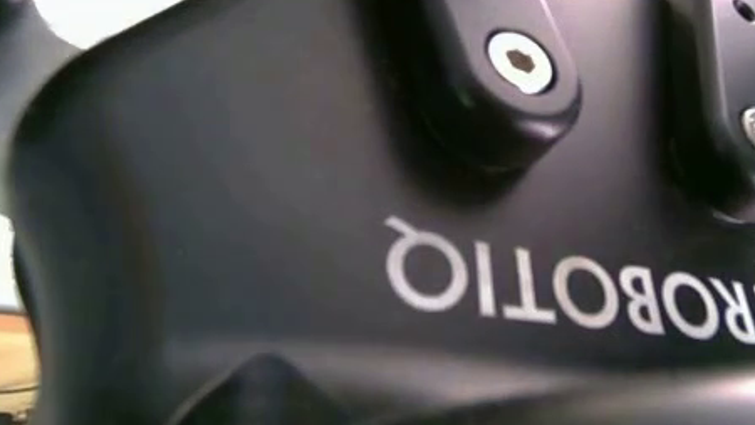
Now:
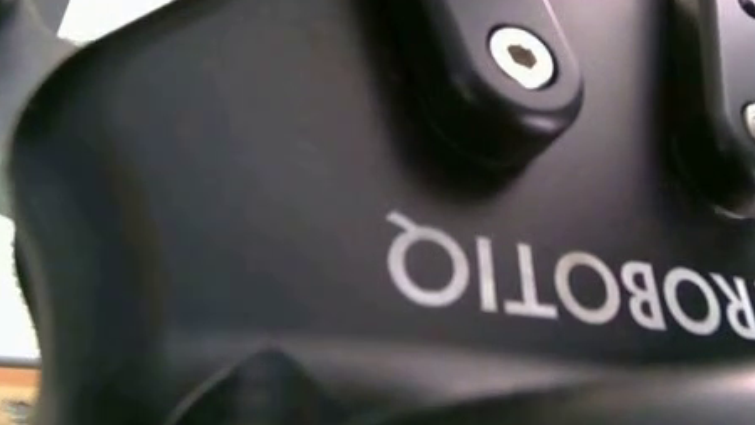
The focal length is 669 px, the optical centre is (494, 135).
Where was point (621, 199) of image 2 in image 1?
moved
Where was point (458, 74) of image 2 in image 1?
moved
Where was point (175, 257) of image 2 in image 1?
on the gripper
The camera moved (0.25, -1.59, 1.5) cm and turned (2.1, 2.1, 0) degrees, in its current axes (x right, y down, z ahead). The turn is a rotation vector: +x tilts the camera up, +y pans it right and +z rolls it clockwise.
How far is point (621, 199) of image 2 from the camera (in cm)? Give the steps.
Same point in image 1: it moved, so can't triangulate
Estimated depth ≈ 8.0 cm
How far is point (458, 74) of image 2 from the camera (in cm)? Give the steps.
Same point in image 1: it moved, so can't triangulate
Estimated depth ≈ 6.9 cm
